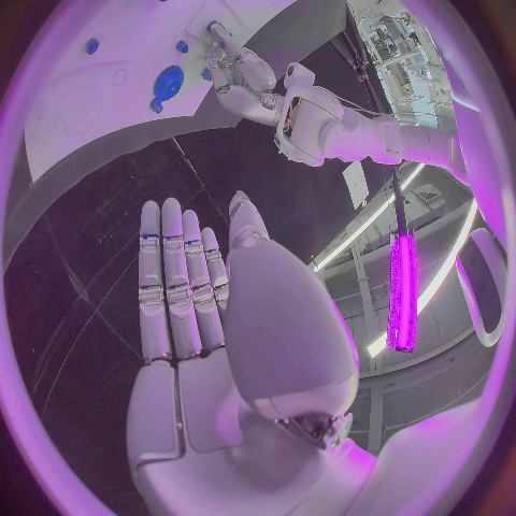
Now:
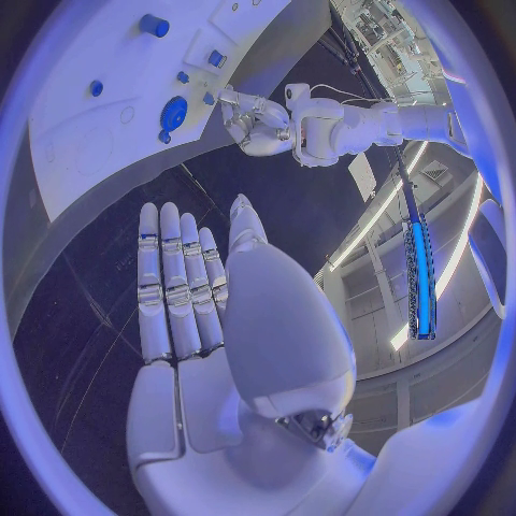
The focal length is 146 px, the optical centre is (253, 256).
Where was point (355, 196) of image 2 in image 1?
[346, 202]
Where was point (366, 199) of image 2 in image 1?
[356, 207]
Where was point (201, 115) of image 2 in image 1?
[198, 90]
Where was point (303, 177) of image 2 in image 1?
[296, 175]
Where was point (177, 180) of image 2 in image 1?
[167, 155]
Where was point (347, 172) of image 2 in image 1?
[341, 177]
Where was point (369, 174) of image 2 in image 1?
[362, 183]
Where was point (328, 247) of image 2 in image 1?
[314, 248]
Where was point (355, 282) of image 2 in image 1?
[337, 286]
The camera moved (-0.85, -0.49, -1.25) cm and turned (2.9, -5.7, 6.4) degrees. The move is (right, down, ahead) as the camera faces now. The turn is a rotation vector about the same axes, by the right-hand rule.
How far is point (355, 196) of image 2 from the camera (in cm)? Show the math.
Match in image 1: (346, 202)
Lens distortion: too large to triangulate
Depth by eye ~ 100.4 cm
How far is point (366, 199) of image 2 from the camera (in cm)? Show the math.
Match in image 1: (356, 207)
Lens distortion: too large to triangulate
Depth by eye ~ 100.3 cm
